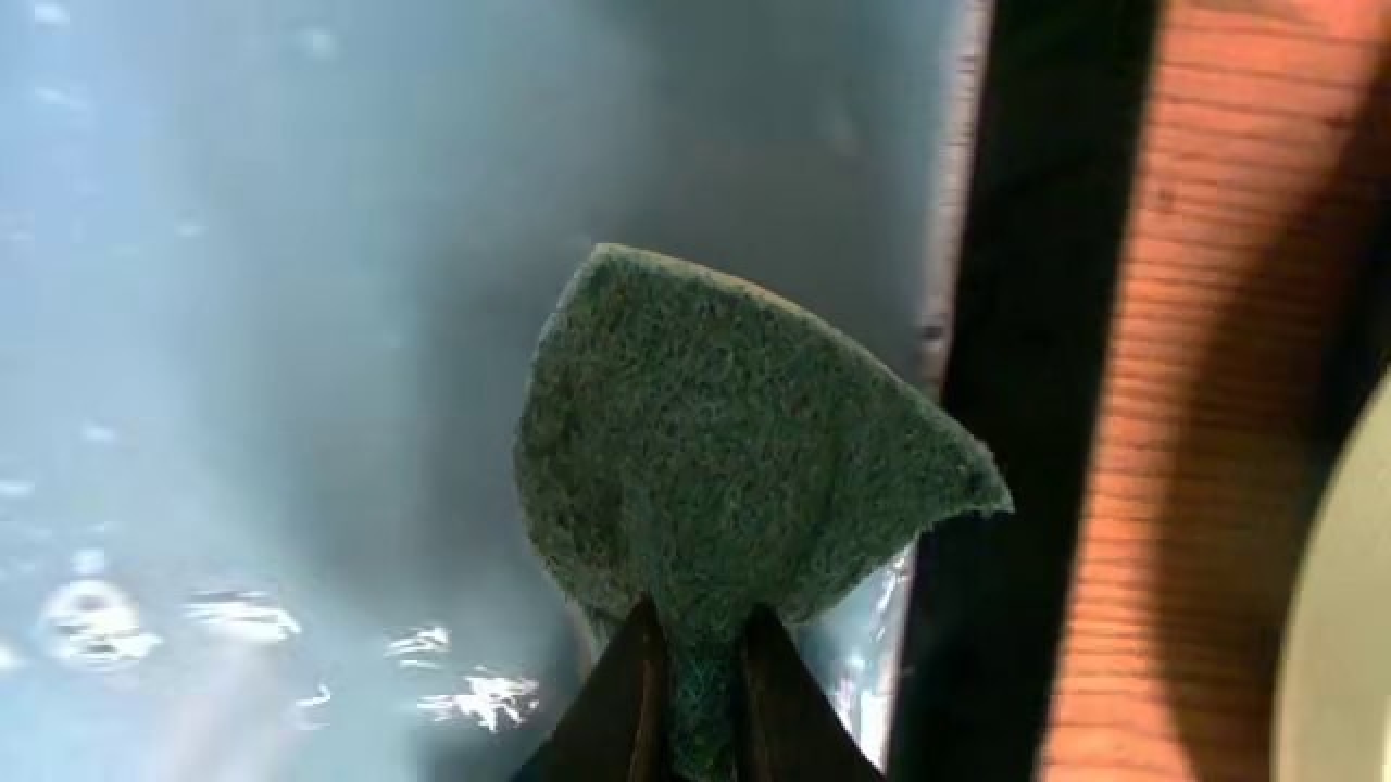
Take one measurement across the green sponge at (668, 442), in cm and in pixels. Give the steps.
Actual span ≈ 5.0 cm
Edges: (549, 320), (829, 607)
Span in pixels = sqrt((829 - 549)^2 + (607 - 320)^2) = 401 px
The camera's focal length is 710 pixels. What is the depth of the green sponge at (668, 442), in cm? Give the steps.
Distance = focal length * actual span / span in pixels = 710 * 5.0 / 401 = 8.9 cm
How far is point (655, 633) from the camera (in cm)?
8.3
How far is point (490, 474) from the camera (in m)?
0.11
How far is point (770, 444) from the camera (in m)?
0.08
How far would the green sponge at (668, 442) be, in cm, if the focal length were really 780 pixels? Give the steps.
Distance = focal length * actual span / span in pixels = 780 * 5.0 / 401 = 9.7 cm
